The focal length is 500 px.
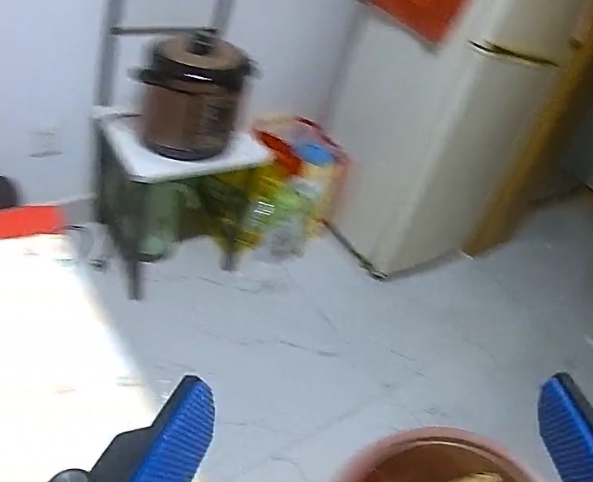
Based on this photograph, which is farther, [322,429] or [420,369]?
[420,369]

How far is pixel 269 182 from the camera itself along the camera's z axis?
60.83 inches

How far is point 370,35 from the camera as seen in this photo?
150.0cm

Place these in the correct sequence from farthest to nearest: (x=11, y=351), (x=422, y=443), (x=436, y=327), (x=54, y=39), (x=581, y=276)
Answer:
(x=581, y=276)
(x=436, y=327)
(x=54, y=39)
(x=422, y=443)
(x=11, y=351)

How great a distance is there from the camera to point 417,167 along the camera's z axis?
1.453 m

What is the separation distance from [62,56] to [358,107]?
0.949 m

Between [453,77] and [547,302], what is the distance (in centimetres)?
110.2

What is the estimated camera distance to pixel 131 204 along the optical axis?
1289mm

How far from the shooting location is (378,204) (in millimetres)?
1619

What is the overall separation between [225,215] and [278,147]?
1.004ft

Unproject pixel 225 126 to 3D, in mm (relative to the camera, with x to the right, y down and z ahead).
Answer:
(-175, -276, 1185)

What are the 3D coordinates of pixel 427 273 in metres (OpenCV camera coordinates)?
(0.482, 0.121, 1.811)

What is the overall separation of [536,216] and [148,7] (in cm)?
210.1

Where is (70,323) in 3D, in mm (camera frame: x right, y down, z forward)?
(-204, 71, 411)

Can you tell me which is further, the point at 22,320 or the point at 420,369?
the point at 420,369

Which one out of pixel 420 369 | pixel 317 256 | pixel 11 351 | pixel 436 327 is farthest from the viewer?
pixel 317 256

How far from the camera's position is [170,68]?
1068mm

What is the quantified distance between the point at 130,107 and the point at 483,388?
4.481 ft

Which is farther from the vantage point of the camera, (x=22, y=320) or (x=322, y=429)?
(x=322, y=429)

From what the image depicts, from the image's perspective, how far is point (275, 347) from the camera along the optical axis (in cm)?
139.4

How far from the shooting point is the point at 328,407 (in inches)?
50.32

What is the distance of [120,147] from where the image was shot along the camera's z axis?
1201 mm

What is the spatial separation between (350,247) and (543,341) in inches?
31.72
